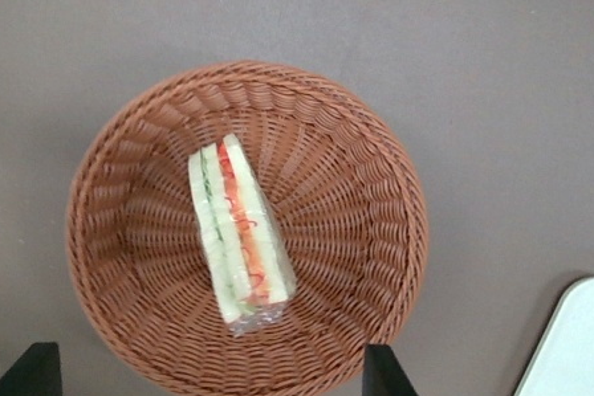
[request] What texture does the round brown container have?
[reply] A woven, wicker-like texture
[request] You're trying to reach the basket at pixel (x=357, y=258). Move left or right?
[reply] Right
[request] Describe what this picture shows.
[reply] A view from above shows a wrapped sandwich with white bread and red and green filling lying in a brown woven basket on a grey surface.
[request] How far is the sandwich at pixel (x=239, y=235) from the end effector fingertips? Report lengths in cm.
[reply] 20.6 centimeters
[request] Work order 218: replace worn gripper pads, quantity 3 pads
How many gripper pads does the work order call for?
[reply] The work order calls for 3 pads.
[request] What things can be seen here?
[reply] There is a round basket, a wrapped sandwich, part of a pale object with a rounded corner, and two dark gripper fingers on a grey surface.
